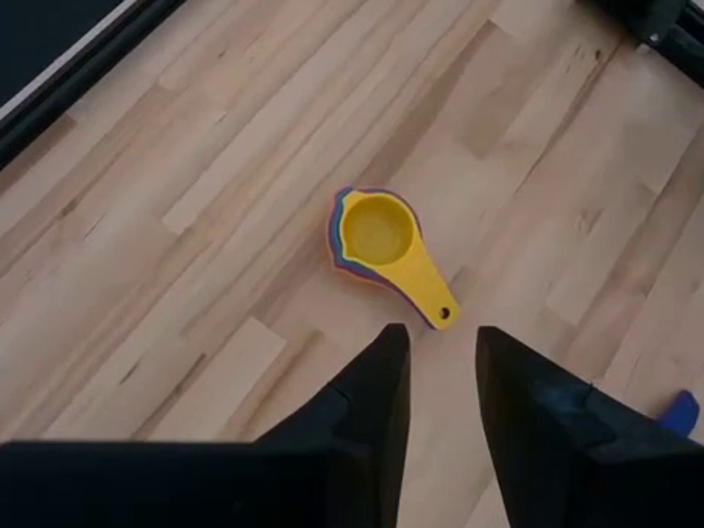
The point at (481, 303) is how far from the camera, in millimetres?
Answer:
Depth: 490 millimetres.
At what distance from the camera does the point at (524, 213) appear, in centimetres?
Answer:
51.4 centimetres, roughly.
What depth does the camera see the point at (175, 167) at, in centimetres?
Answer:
About 48.9 centimetres.
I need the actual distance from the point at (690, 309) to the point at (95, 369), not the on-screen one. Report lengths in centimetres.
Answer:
Around 59.9 centimetres, point to point.
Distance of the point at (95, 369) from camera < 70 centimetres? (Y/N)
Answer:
Y
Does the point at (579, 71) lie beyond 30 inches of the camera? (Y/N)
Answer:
N
